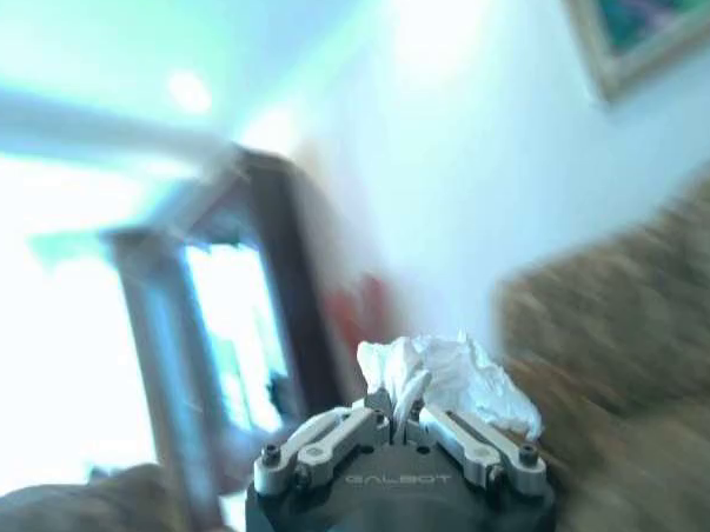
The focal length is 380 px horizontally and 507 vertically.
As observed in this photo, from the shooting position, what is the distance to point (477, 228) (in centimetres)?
188.4

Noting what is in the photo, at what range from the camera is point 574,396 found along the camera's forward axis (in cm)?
108.6

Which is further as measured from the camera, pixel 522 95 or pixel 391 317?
pixel 391 317

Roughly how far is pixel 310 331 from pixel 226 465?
100.6 cm

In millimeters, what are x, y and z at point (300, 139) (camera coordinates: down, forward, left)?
(-625, 2548, 356)

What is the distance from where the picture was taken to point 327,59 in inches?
92.72

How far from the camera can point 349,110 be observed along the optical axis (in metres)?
2.32

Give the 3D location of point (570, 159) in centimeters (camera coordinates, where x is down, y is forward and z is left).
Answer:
(-34.5, 162.6, -93.1)

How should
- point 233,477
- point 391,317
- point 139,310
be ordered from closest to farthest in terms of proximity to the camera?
point 391,317 → point 233,477 → point 139,310

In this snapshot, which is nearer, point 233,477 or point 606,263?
point 606,263

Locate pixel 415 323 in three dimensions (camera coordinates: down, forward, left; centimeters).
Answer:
(23.4, 208.0, -32.8)

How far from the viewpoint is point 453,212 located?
6.406 ft

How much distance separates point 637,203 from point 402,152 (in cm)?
110.9

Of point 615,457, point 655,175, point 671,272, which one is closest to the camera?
point 615,457

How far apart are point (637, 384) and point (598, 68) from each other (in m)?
0.96

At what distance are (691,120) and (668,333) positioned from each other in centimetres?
65.7

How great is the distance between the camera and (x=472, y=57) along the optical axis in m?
1.86

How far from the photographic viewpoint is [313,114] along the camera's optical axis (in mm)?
2481

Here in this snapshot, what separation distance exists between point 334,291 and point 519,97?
1.31 metres

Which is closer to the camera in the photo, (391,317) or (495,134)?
(495,134)

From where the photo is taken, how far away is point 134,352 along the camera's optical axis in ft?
9.69

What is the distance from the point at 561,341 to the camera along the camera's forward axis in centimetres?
137.9

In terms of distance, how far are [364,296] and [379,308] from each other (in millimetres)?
117
